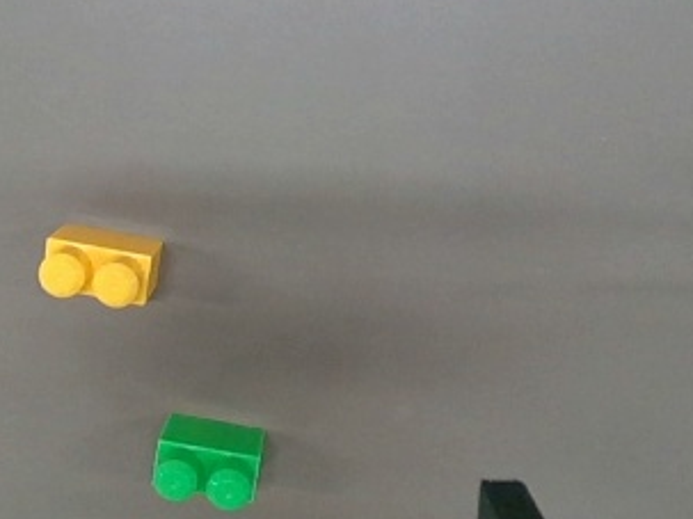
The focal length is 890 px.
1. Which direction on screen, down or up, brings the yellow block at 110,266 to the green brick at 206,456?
down
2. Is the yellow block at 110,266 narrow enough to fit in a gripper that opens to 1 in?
no
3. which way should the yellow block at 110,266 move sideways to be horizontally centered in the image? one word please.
right
